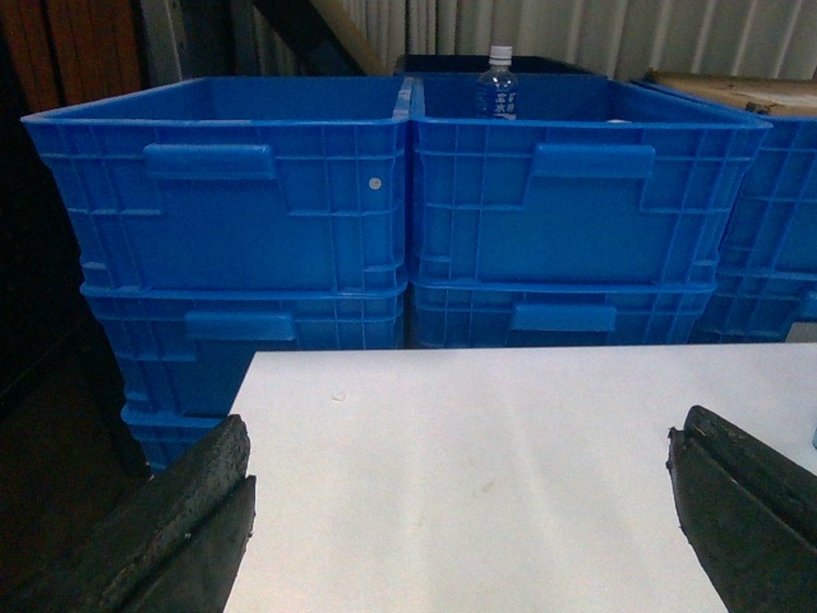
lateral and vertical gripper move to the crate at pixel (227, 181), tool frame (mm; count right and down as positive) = [-165, 50]
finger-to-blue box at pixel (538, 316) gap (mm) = 432
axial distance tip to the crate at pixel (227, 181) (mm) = 356
